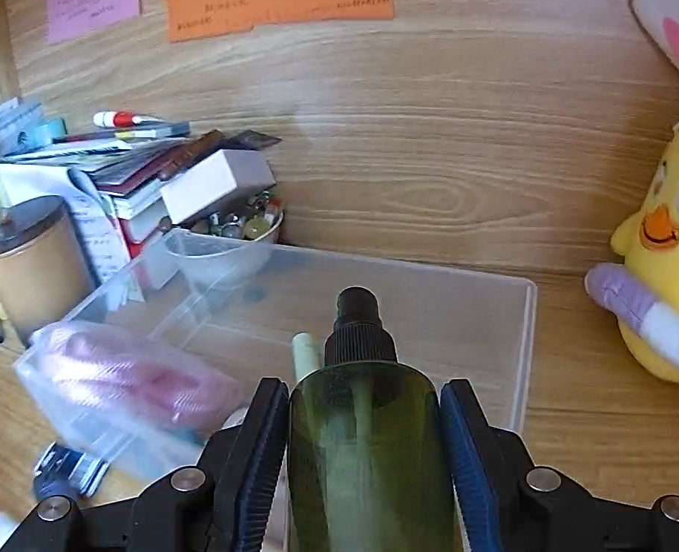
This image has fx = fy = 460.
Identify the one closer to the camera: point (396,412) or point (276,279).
Point (396,412)
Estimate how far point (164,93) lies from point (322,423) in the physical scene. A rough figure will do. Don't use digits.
Four hundred one millimetres
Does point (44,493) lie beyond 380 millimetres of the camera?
No
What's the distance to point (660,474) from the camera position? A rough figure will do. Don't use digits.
One hundred ninety-five millimetres
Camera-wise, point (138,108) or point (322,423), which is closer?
Point (322,423)
